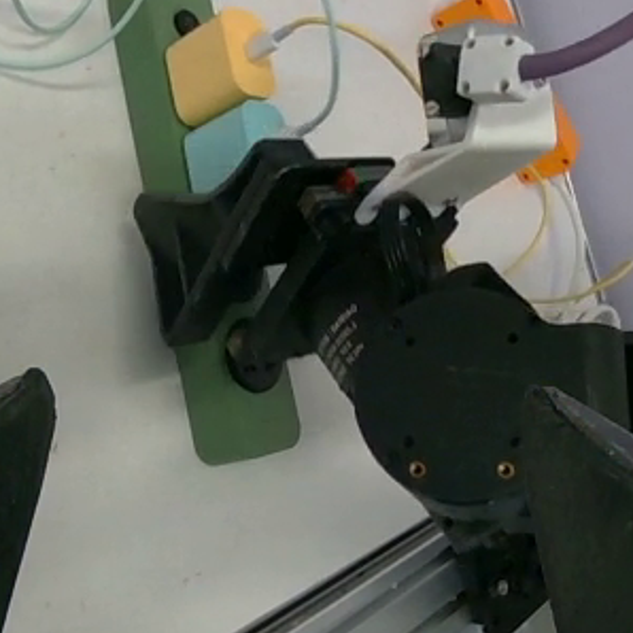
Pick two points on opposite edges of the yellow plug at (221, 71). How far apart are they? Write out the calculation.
Actual size ≈ 4.0 cm
Edge pixels: (203, 24), (235, 105)
Size in the image = √((235 − 203)² + (105 − 24)²) = 87 px
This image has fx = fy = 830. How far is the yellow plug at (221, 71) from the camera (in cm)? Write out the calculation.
Distance from the camera = focal length × actual size ÷ size in the image = 830 × 4.0 ÷ 87 = 38.2 cm
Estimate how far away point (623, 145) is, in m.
0.783
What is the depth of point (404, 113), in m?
0.592
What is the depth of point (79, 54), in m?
0.401
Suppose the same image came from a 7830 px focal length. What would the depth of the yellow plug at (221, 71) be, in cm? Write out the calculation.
Distance from the camera = focal length × actual size ÷ size in the image = 7830 × 4.0 ÷ 87 = 360.0 cm
